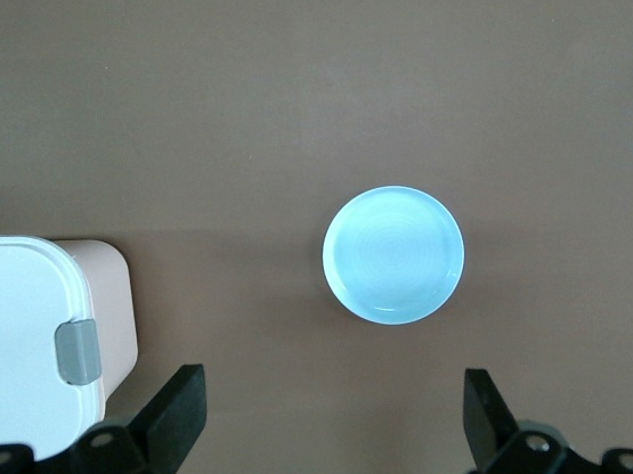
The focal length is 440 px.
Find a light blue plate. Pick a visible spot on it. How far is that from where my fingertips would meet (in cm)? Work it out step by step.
Where the fingertips would meet: at (338, 378), depth: about 16.4 cm
Light blue plate: at (394, 244), depth: about 58.7 cm
Forward = object depth - fingertip depth = 58.7 - 16.4 = 42.3 cm
Right of the fingertips: about 4.6 cm
Down from the fingertips: about -2.5 cm
Total distance = sqrt(forward^2 + right^2 + down^2) = sqrt(42.3^2 + 4.6^2 + (-2.5)^2) = 42.6 cm
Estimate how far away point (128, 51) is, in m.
0.556
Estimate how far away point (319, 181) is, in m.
0.579
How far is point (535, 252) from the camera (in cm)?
59.5
